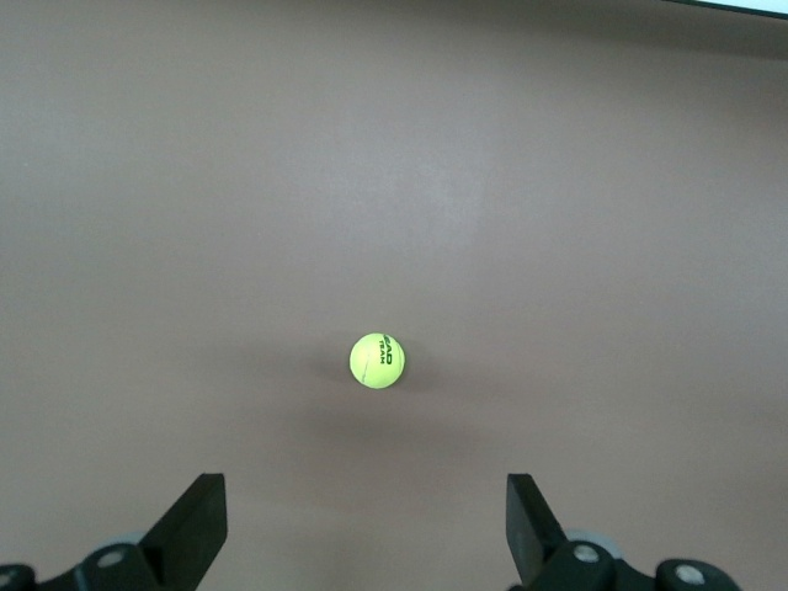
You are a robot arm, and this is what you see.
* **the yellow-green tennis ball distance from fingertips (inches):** 15.4
